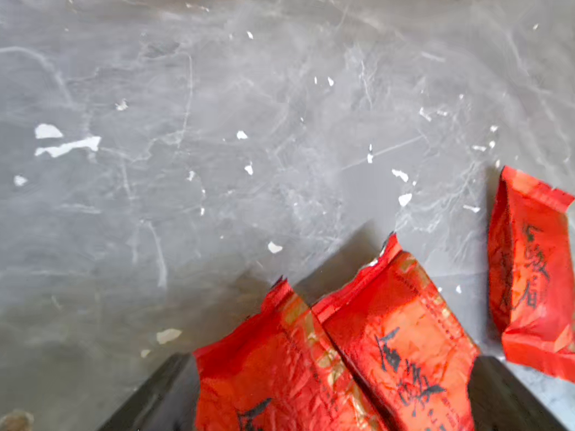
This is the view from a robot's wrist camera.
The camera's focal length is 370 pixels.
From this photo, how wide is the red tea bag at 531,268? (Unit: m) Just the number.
0.05
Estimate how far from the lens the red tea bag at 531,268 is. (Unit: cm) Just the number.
20
